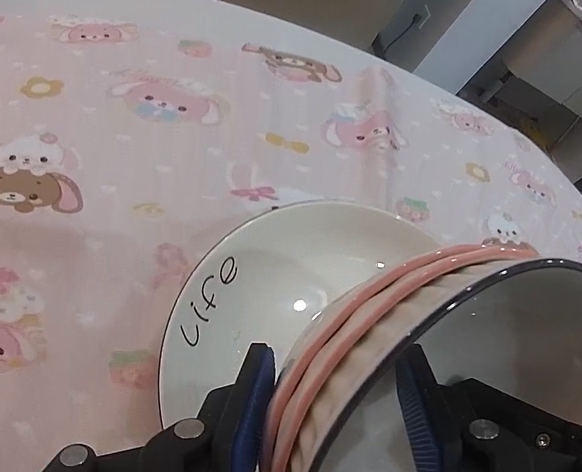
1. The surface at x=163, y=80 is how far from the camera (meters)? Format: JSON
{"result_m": 0.285}
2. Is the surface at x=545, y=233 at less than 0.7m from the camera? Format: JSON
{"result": true}
